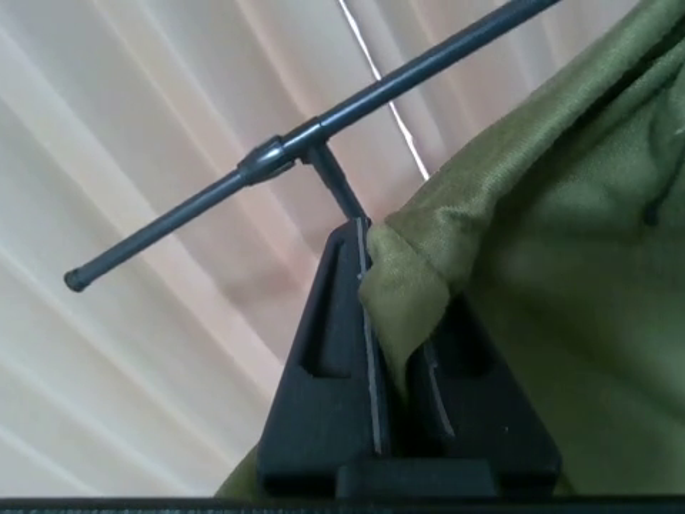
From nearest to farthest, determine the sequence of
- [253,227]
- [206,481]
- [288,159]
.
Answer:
[288,159], [253,227], [206,481]

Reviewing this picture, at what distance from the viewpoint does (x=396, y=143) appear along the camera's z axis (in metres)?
0.670

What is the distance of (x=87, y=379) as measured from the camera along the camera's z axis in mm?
874

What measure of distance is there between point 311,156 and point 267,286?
414 millimetres

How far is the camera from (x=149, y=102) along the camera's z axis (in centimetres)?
63.5

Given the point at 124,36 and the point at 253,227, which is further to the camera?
the point at 253,227

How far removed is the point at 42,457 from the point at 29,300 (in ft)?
1.349

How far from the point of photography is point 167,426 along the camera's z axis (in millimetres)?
941

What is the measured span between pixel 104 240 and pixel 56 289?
12.8 cm

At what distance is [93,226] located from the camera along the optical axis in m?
0.740

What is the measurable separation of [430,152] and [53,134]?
0.536 meters

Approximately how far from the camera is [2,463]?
97.9cm

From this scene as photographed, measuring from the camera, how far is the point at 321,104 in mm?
657

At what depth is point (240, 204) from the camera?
73.2cm

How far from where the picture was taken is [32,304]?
0.793m

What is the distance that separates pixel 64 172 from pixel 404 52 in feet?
1.721

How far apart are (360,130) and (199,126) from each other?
227 millimetres

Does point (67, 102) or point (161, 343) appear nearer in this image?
point (67, 102)

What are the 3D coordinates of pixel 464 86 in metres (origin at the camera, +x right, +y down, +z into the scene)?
(0.170, -0.238, 0.646)

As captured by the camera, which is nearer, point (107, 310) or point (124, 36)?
point (124, 36)

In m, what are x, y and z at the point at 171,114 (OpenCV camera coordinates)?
(-0.237, -0.198, 0.647)

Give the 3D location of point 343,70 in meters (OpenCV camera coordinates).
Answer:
(0.001, -0.249, 0.622)

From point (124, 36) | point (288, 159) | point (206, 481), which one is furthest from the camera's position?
point (206, 481)
